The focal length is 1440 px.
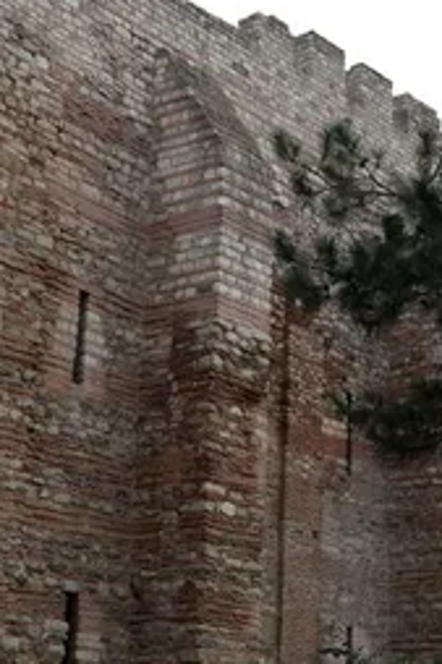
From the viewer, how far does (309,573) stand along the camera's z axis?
19139mm

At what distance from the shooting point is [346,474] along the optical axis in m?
20.3

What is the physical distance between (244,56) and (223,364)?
579 centimetres

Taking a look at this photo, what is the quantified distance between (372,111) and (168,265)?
263 inches

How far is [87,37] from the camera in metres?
17.8

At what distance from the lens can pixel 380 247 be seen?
10.8 metres

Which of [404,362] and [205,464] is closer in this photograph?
[205,464]

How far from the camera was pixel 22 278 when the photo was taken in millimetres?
16054

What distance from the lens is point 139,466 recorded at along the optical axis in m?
16.8

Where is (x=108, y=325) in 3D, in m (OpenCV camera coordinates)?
(-1.31, -0.07, 17.03)

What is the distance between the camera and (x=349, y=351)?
826 inches

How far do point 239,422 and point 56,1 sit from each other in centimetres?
549

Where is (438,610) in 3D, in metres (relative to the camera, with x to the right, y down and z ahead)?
(3.11, 3.99, 20.30)

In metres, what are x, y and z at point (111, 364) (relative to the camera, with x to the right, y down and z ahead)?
(-1.28, 0.39, 16.92)

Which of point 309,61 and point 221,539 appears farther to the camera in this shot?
point 309,61

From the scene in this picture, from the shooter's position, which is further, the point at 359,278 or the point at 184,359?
the point at 184,359

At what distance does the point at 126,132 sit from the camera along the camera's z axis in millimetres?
18034

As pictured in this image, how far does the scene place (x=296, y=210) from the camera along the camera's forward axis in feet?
66.4

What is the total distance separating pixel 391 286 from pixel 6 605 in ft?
20.8

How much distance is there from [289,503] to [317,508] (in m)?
0.70

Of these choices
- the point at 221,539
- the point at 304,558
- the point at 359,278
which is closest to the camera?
the point at 359,278

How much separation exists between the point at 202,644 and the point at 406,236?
21.6 ft

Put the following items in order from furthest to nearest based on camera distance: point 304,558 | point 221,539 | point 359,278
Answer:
point 304,558
point 221,539
point 359,278
